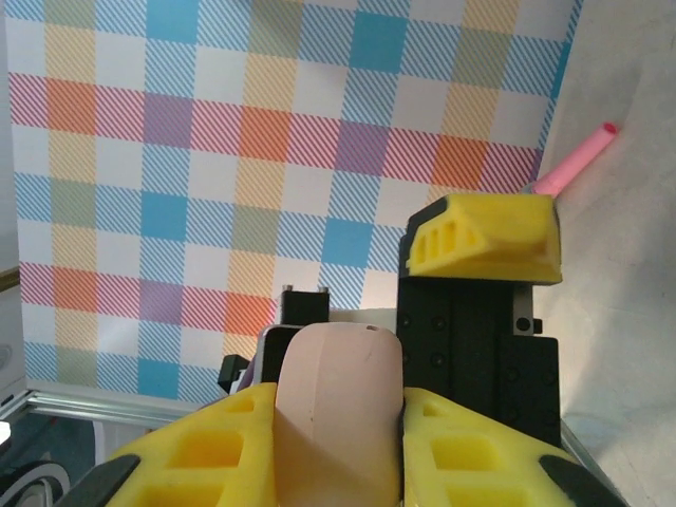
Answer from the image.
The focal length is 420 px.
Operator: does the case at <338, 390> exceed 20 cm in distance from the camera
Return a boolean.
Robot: false
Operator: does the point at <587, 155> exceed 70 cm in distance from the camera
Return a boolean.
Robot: false
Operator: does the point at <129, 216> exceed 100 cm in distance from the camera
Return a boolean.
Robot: false
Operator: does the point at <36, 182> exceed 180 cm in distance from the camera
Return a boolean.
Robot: false
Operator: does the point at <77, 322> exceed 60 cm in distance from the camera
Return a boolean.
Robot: true
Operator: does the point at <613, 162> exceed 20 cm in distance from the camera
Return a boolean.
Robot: true
